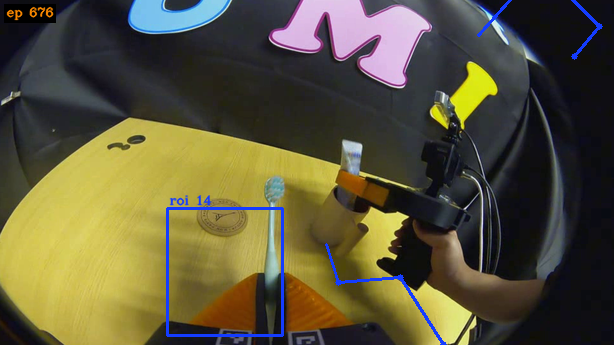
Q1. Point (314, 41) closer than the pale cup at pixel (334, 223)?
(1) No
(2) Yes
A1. 1

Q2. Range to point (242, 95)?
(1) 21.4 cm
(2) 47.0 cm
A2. 2

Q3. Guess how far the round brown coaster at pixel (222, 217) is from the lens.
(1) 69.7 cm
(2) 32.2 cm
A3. 2

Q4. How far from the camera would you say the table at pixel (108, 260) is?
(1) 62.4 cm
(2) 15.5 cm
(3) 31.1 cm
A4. 2

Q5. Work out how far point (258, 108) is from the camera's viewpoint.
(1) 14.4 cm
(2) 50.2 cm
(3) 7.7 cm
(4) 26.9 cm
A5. 2

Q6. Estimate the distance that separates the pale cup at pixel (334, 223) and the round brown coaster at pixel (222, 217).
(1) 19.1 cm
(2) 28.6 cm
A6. 1

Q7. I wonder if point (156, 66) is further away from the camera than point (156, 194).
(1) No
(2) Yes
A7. 2

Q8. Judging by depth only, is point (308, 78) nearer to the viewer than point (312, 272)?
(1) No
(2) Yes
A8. 1

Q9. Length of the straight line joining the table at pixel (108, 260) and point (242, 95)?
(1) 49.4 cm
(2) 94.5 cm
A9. 1

